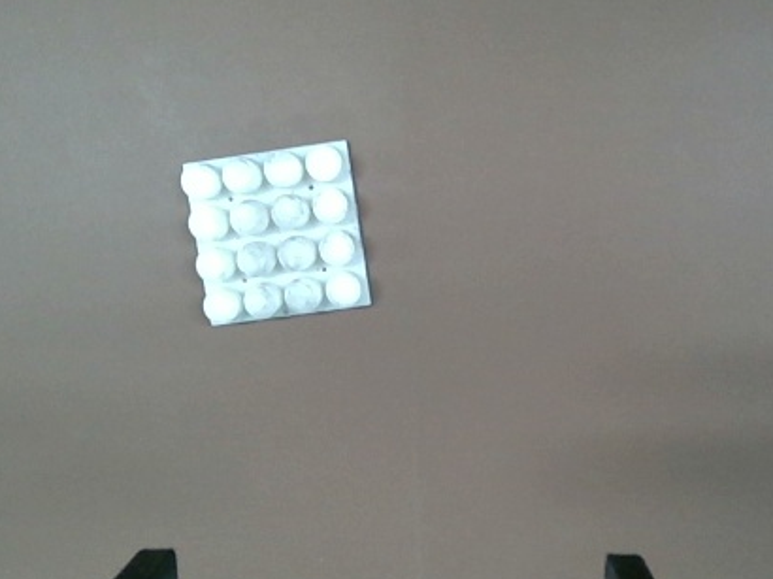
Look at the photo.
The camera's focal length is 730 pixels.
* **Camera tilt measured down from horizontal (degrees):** 81
